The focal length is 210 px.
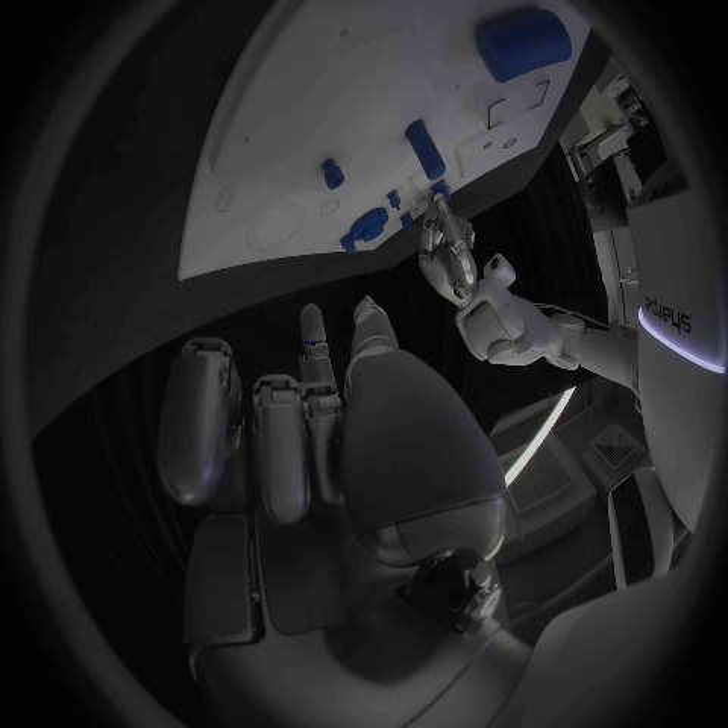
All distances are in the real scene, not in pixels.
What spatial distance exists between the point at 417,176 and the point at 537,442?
2.151 metres

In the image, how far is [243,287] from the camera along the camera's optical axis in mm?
284

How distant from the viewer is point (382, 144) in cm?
13.3

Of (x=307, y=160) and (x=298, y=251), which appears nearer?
(x=307, y=160)

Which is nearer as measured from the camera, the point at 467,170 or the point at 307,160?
the point at 307,160

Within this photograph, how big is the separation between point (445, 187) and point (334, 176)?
0.247 m

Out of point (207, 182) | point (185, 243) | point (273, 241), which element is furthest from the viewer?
point (273, 241)

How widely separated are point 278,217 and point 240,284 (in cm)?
13.3

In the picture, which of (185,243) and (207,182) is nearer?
(207,182)

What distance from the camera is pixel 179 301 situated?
0.190 m

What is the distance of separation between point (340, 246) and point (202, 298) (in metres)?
0.242

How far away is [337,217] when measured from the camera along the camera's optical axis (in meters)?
0.249

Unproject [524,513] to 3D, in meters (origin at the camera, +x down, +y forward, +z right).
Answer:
(1.393, 1.639, 1.906)

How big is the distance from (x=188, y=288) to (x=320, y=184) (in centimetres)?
18.1

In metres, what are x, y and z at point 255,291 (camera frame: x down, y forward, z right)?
(-0.101, 0.327, -0.183)

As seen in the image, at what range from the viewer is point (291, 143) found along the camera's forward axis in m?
0.095

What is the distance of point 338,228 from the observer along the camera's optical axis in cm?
28.2

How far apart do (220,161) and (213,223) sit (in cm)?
7.0

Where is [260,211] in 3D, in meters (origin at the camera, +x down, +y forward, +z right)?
(-0.112, 0.156, -0.091)

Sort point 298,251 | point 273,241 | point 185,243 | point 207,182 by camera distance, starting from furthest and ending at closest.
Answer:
1. point 298,251
2. point 273,241
3. point 185,243
4. point 207,182

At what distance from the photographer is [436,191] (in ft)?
0.893

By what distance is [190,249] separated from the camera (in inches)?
5.29

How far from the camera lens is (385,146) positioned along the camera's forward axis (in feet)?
0.449
